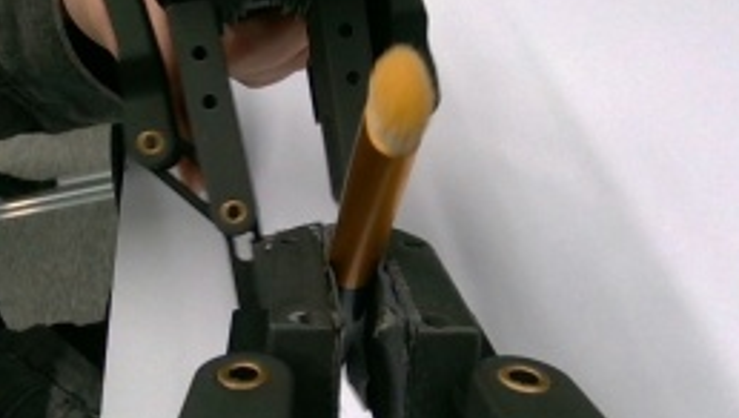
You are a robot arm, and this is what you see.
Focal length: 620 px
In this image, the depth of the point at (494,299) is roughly 10 in.
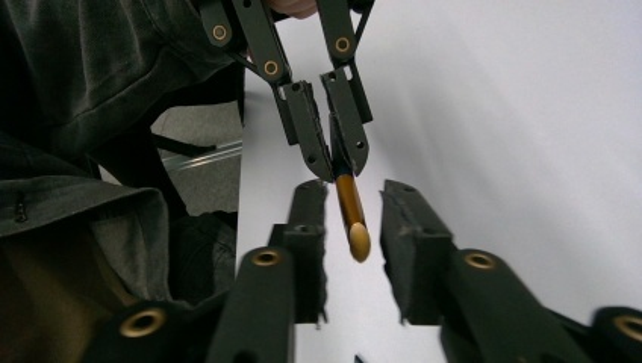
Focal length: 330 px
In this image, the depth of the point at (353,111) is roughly 5 in.
